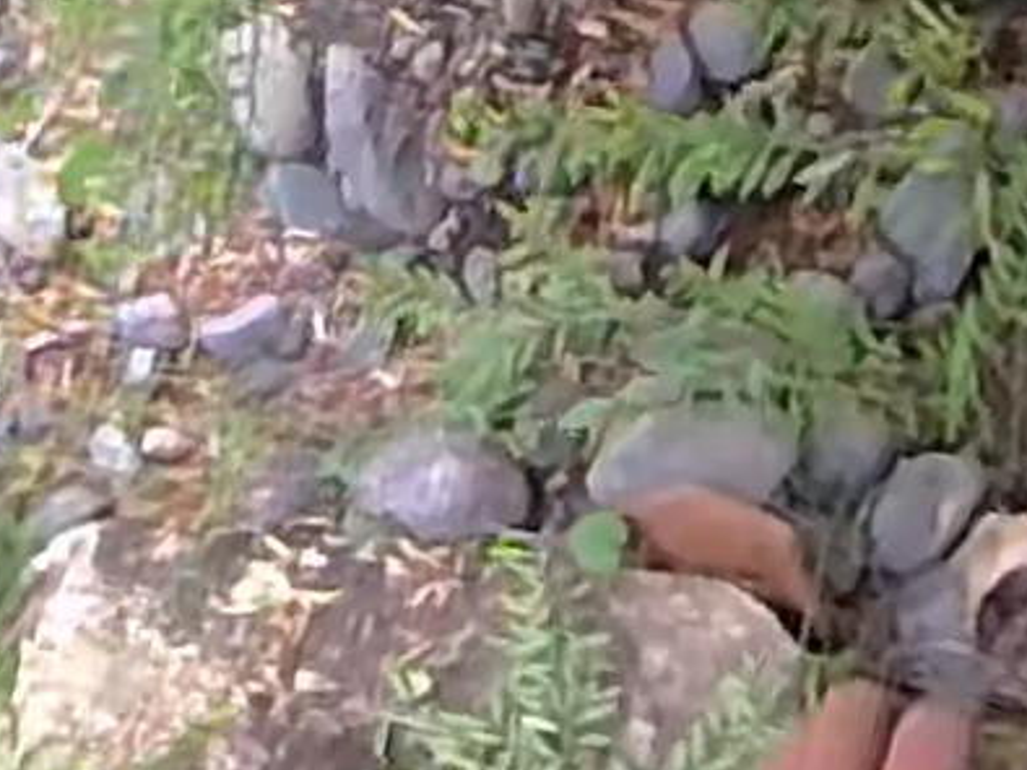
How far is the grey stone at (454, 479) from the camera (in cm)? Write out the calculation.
Endpoints: (353, 485), (531, 485)
Actual span: about 7.2 cm
Span in pixels = 531 - 353 = 178 px
Focal length: about 1900 px
Distance = focal length * actual span / span in pixels = 1900 * 7.2 / 178 = 76.9 cm
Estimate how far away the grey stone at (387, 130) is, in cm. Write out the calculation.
Endpoints: (353, 47), (394, 240)
Actual span: about 8.5 cm
Span in pixels = sqrt((394 - 353)^2 + (240 - 47)^2) = 197 px
Distance = focal length * actual span / span in pixels = 1900 * 8.5 / 197 = 82.0 cm
